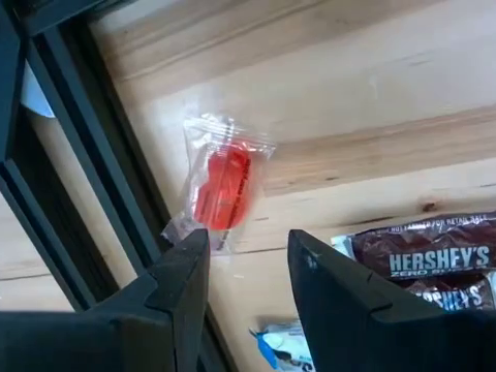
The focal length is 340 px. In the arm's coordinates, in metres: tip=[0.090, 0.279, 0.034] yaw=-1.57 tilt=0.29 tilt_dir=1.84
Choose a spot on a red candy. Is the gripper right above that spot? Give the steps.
Red candy: pixel (224, 186)
Spot straight below the gripper: (274, 188)
Gap right in the image ≈ -0.020 m
Gap up in the image ≈ 0.002 m
Image right, in the arm's axes = (cos(yaw), sin(yaw)) = (cos(-1.57), sin(-1.57)) = (0.001, -1.000)
Image up, in the arm's axes = (-sin(yaw), cos(yaw)) = (1.000, 0.001)
Move = gap right × image right + gap up × image up = -0.020 × (0.001, -1.000) + 0.002 × (1.000, 0.001) = (0.002, 0.020) m
Goal = tip + move = (0.090, 0.279) + (0.002, 0.020) = (0.092, 0.299) m
Distance to move = √(0.002² + 0.020²) = 0.02010 m
Lined up (within 0.02 m)? 0.02010 ≥ 0.02, so no
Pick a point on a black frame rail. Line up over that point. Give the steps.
Black frame rail: pixel (89, 148)
Spot straight below the gripper: (274, 188)
Gap right in the image ≈ -0.079 m
Gap up in the image ≈ 0.018 m
Image right, in the arm's axes = (cos(yaw), sin(yaw)) = (cos(-1.57), sin(-1.57)) = (0.001, -1.000)
Image up, in the arm's axes = (-sin(yaw), cos(yaw)) = (1.000, 0.001)
Move = gap right × image right + gap up × image up = -0.079 × (0.001, -1.000) + 0.018 × (1.000, 0.001) = (0.018, 0.079) m
Goal = tip + move = (0.090, 0.279) + (0.018, 0.079) = (0.108, 0.358) m
Distance to move = √(0.018² + 0.079²) = 0.081 m
Lined up to begin with (within 0.02 m)? 0.081 ≥ 0.02, so no
